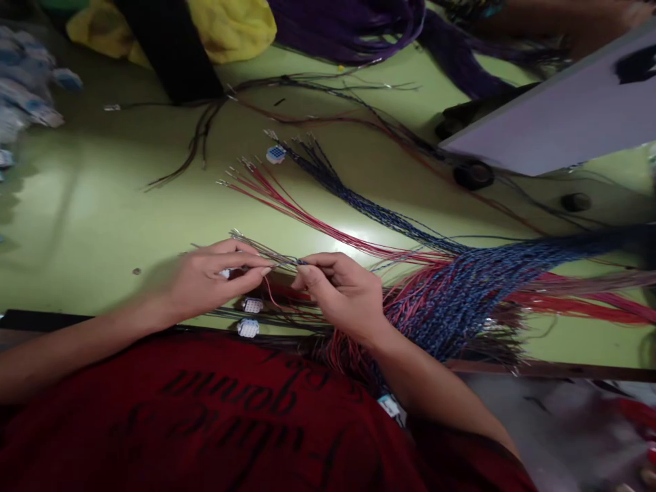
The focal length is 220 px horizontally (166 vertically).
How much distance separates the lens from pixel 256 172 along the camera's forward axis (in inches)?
11.61

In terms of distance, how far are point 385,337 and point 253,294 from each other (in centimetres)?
15.7

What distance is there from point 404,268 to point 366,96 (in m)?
0.435

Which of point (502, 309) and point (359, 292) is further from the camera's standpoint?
point (502, 309)

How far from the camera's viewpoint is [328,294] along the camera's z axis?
0.205m

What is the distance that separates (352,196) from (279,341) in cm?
29.0

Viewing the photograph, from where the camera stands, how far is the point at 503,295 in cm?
43.1

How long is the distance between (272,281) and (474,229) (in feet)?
1.510

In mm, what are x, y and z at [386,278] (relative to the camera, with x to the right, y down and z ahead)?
(84, 65, 359)

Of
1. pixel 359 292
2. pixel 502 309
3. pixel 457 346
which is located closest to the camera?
pixel 359 292

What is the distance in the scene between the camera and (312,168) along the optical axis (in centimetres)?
32.6

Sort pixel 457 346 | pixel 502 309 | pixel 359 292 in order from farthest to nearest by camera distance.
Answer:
pixel 502 309 → pixel 457 346 → pixel 359 292

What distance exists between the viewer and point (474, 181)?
457 mm

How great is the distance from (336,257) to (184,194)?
8.77 inches

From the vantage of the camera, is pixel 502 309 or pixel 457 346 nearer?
pixel 457 346

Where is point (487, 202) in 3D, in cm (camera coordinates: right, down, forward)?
(29.9, -11.3, 50.6)

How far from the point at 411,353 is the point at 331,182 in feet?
0.968

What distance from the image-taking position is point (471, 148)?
17.85 inches

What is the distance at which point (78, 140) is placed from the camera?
20.4 cm

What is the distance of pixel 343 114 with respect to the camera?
36.8 cm

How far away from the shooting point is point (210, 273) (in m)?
0.175

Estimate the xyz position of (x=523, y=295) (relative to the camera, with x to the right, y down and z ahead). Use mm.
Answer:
(329, 116, 474)
